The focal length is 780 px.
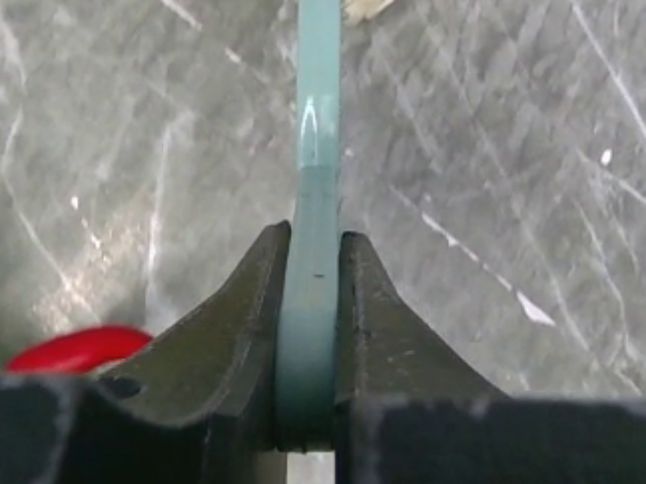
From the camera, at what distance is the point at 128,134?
370 millimetres

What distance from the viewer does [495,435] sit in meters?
0.035

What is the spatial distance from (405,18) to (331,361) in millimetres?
323

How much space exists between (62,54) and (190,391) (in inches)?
12.86

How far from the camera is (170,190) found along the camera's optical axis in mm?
373

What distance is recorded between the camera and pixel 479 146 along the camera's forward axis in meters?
0.387

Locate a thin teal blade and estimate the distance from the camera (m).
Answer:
(318,92), 0.171 m

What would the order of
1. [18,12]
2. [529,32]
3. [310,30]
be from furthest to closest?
[529,32], [18,12], [310,30]

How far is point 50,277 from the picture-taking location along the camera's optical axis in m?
0.369

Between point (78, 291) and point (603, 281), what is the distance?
10.12 inches

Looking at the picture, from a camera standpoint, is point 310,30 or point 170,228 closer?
point 310,30

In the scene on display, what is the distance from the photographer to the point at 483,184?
38.8 centimetres

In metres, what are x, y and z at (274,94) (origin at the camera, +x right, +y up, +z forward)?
(-0.024, 0.072, 0.376)

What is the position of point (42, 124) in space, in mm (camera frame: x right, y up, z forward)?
(-131, 55, 366)

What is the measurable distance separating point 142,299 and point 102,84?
0.103 m

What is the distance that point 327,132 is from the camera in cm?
16.8

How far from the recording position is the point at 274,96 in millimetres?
376

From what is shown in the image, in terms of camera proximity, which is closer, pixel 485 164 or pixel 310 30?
pixel 310 30
